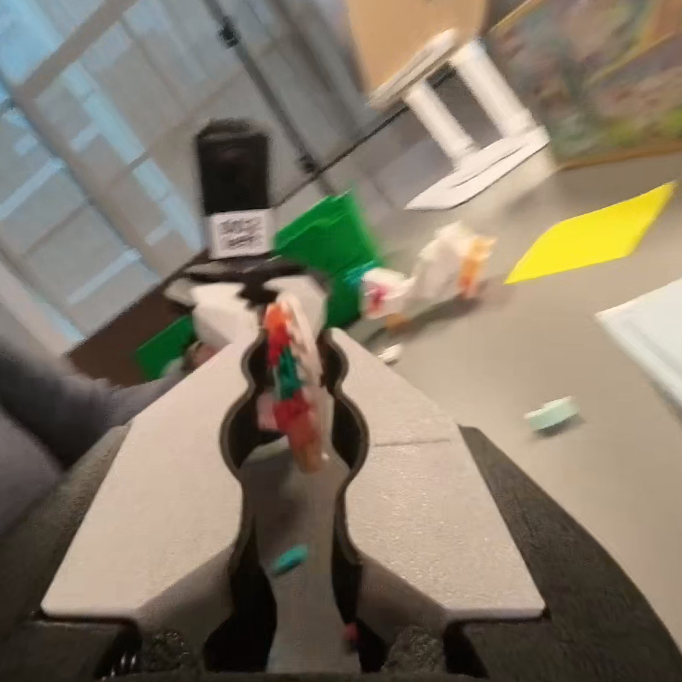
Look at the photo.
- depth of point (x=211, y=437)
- Around 3.5 in.
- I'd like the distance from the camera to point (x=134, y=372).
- Around 117.0 in.
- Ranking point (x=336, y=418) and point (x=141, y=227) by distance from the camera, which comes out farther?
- Point (x=141, y=227).
